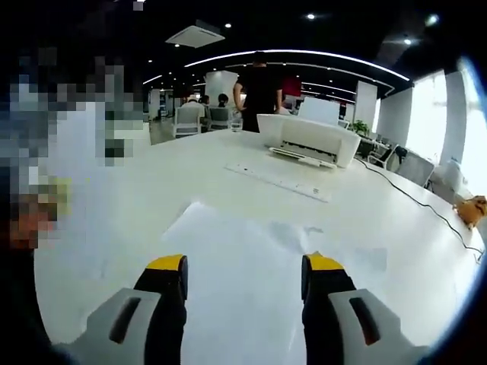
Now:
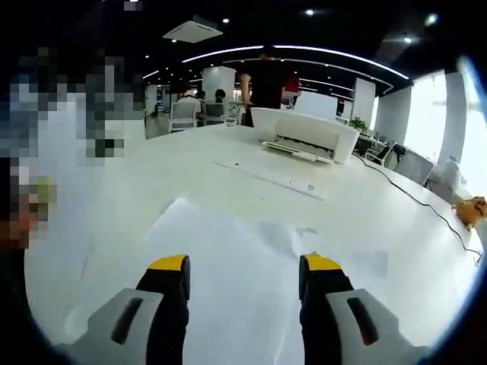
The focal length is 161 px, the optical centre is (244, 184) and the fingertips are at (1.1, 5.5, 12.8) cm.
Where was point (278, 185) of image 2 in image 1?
[285, 189]
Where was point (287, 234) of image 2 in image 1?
[295, 234]
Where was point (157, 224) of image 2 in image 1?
[174, 227]
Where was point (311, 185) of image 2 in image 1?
[316, 189]
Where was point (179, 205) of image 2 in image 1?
[194, 209]
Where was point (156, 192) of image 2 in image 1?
[169, 195]
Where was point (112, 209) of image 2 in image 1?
[127, 212]
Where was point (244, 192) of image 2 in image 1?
[253, 195]
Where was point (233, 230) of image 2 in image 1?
[245, 230]
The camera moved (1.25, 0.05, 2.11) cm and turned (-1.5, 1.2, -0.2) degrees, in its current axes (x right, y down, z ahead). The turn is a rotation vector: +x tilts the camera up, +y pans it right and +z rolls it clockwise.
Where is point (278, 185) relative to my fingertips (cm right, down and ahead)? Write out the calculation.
Same point in image 1: (285, 189)
Lens distortion: small
Corrected for the turn = (285, 189) rotated by (1.5, -1.2, 0.2) degrees = (281, 185)
Disparity in x = 281 - 278 = 3 px, too small to triangulate
Estimated depth ≈ 34.3 cm
Right of the camera ≈ 7.5 cm
Down from the camera ≈ 0.1 cm
From the fingertips = (right, down, depth) - fingertips = (7.5, 0.1, 34.3) - (1.1, 5.5, 12.8) = (6.4, -5.4, 21.5) cm
If I closed now, would that point be between the fingertips? no
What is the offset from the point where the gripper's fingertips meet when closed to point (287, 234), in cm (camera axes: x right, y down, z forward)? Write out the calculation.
Same point in image 1: (295, 234)
Lens distortion: small
Corrected for the turn = (295, 234) rotated by (1.5, -1.2, 0.2) degrees = (291, 229)
Disparity in y = 229 - 234 = -5 px, too small to triangulate
Estimated depth ≈ 21.4 cm
Right of the camera ≈ 6.1 cm
Down from the camera ≈ 7.1 cm
From the fingertips = (right, down, depth) - fingertips = (6.1, 7.1, 21.4) - (1.1, 5.5, 12.8) = (5.0, 1.6, 8.6) cm
If I closed now, would that point be between the fingertips? no
